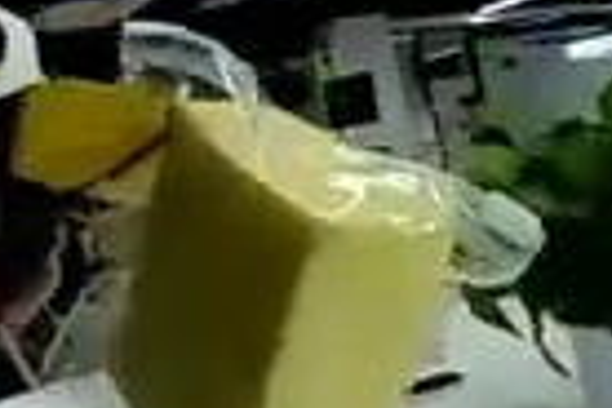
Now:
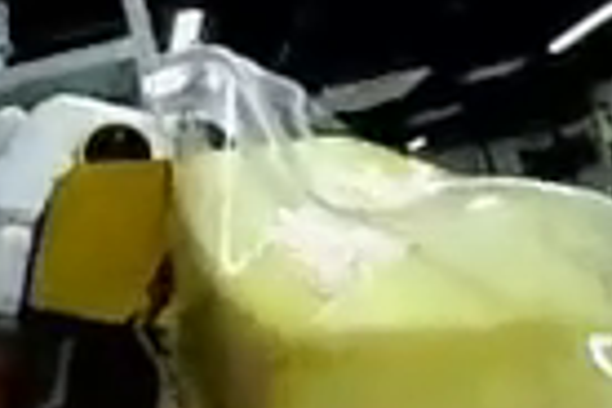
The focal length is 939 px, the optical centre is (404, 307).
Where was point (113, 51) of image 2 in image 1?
out of view
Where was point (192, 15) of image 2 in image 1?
out of view
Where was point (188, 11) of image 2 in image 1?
out of view
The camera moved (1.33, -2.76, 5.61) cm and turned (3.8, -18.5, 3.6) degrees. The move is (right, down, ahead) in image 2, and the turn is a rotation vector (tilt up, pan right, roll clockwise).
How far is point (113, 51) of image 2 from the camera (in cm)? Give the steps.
In image 1: out of view, so can't triangulate
Depth ≈ 213.4 cm
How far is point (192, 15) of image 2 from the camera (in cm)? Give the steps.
In image 1: out of view, so can't triangulate
Depth ≈ 452.3 cm
